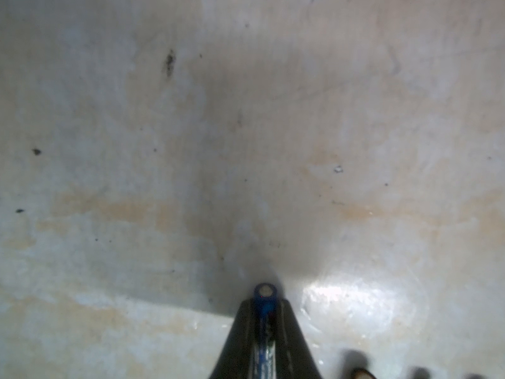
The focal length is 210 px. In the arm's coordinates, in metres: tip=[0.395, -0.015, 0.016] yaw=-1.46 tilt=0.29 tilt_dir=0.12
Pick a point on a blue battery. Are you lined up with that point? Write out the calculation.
Blue battery: at (265, 291)
Spot straight below the gripper: (270, 309)
Gap right in the picture ≈ -0.003 m
Gap up in the picture ≈ 0.009 m
Picture right, in the arm's axes = (cos(yaw), sin(yaw)) = (cos(-1.46), sin(-1.46)) = (0.111, -0.994)
Picture up, in the arm's axes = (-sin(yaw), cos(yaw)) = (0.994, 0.111)
Move = gap right · picture right + gap up · picture up = -0.003 · (0.111, -0.994) + 0.009 · (0.994, 0.111) = (0.009, 0.004) m
Target = tip + move = (0.395, -0.015) + (0.009, 0.004) = (0.404, -0.011) m
Length of the move = √(0.009² + 0.004²) = 0.010 m
Lined up (within 0.02 m)? 0.010 < 0.02, so yes
